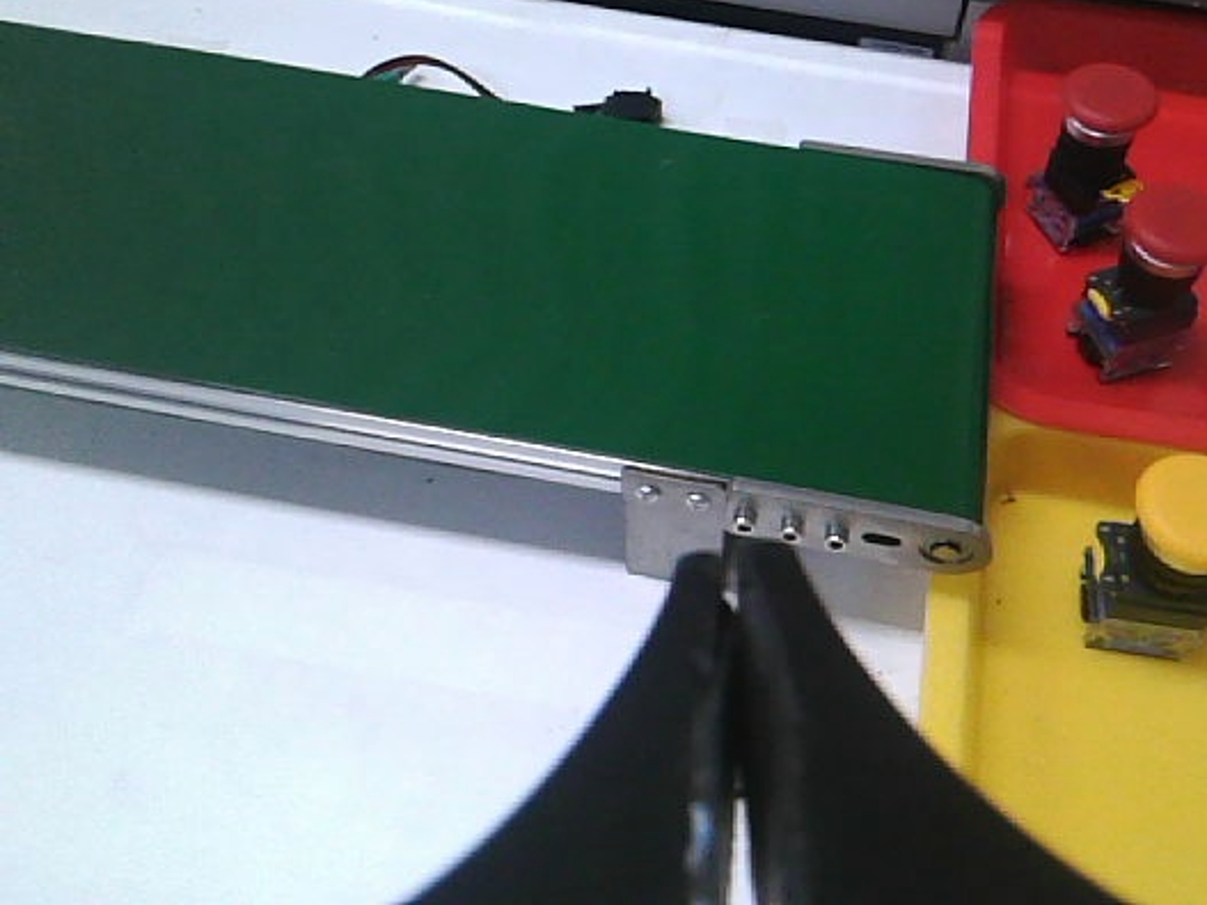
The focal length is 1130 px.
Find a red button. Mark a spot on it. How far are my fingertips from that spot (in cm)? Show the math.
Where the fingertips would meet: at (754, 638), depth ~ 11.7 cm
Red button: at (1111, 97), depth ~ 44.2 cm
Forward = object depth - fingertip depth = 44.2 - 11.7 = 32.5 cm
Right of the fingertips ~ 14.8 cm
Down from the fingertips ~ -12.2 cm
Total distance = sqrt(forward**2 + right**2 + down**2) = sqrt(32.5**2 + 14.8**2 + (-12.2)**2) = 37.7 cm
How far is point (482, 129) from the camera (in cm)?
43.0
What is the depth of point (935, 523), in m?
0.335
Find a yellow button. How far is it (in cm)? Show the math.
Location: (1203, 516)
Edges: (1202, 457), (1202, 573)
Size in pixels = 573 - 457 = 116 px
Physical size ~ 3.6 cm
Depth = focal length * physical size / size in pixels = 1130 * 3.6 / 116 = 35.1 cm
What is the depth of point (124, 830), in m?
0.340
